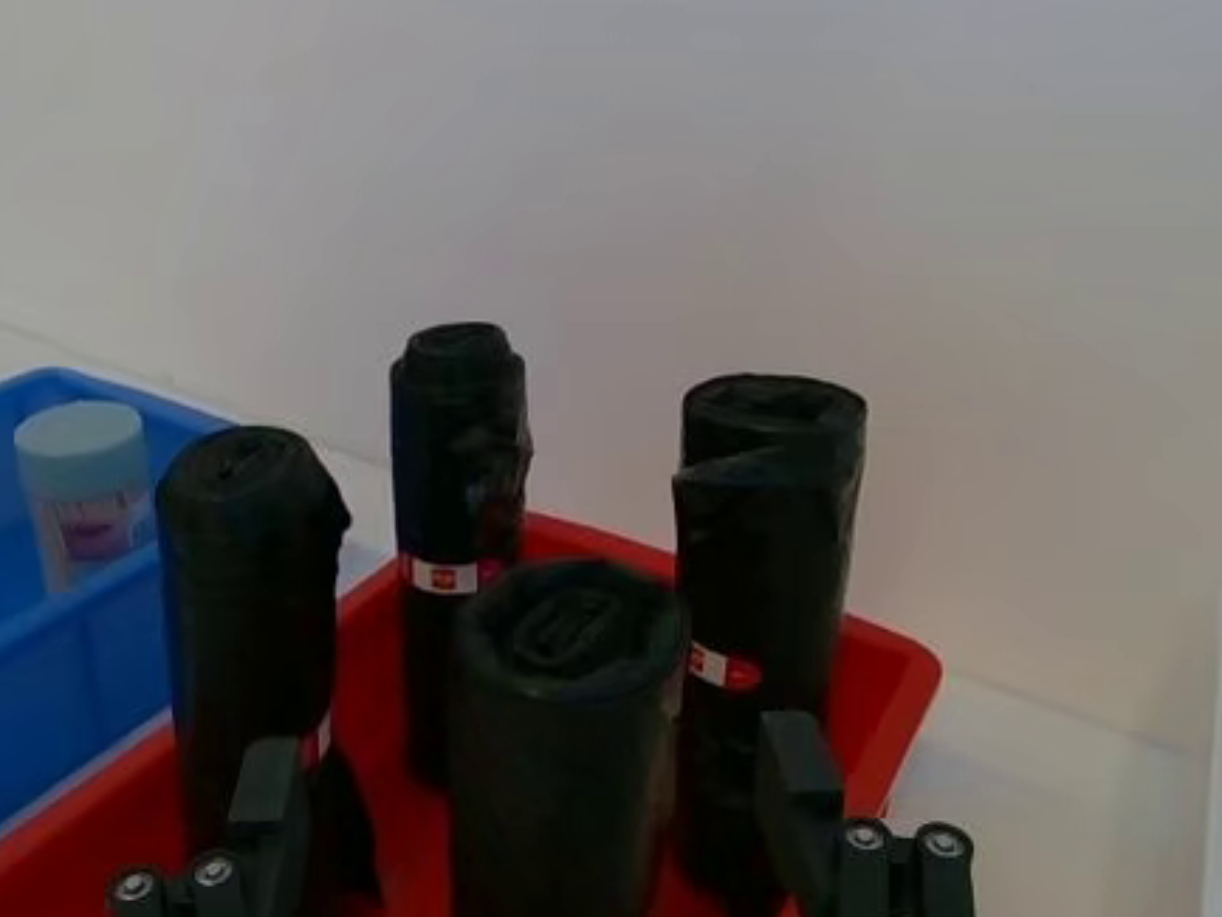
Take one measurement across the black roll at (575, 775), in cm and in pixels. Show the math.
True size ≈ 4.0 cm
Edge pixels: (452, 775), (670, 775)
Apparent size = 670 - 452 = 218 px
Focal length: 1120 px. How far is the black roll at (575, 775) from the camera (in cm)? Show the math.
Distance = focal length × true size / apparent size = 1120 × 4.0 / 218 = 20.6 cm
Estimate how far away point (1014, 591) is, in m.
0.427
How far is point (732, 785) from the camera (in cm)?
31.3
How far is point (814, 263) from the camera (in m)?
0.425
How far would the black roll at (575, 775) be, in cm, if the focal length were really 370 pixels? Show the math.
Distance = focal length × true size / apparent size = 370 × 4.0 / 218 = 6.8 cm
